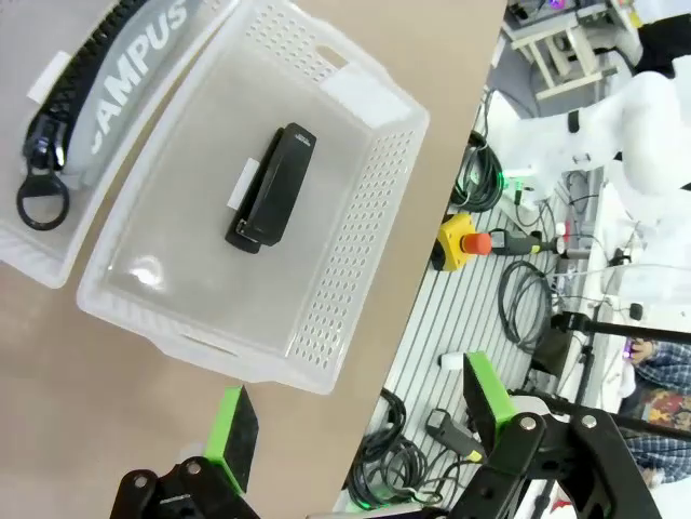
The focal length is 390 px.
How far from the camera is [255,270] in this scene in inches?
14.86

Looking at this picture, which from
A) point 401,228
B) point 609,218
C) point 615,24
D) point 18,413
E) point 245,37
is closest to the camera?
point 18,413

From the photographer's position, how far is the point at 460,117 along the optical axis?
1.666 ft

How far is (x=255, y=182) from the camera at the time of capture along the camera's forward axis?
0.362 metres

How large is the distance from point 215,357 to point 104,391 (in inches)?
4.53

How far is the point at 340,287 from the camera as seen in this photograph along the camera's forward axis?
1.173ft

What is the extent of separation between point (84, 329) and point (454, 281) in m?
0.668

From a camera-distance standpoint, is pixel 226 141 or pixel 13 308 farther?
pixel 226 141

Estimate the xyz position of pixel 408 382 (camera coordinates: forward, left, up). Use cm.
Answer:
(69.7, -13.1, -21.1)

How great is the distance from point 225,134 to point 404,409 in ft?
1.769

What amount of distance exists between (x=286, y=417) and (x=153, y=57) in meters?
0.379

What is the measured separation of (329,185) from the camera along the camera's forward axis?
1.353 feet

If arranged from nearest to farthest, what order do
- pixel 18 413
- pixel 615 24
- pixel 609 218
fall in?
pixel 18 413 < pixel 609 218 < pixel 615 24

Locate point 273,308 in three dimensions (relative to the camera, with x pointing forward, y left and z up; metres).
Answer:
(0.386, 0.064, -0.041)

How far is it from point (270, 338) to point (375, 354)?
15.5 centimetres

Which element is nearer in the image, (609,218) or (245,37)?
(245,37)

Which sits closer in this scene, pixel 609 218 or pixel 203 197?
pixel 203 197

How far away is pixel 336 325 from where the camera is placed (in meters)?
0.337

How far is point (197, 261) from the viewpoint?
0.342 m

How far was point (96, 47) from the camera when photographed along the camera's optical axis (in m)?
0.205

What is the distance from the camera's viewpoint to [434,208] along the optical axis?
51.9 centimetres

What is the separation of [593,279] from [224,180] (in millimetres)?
891

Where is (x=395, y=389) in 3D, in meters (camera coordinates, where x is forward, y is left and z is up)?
(0.685, -0.106, -0.222)
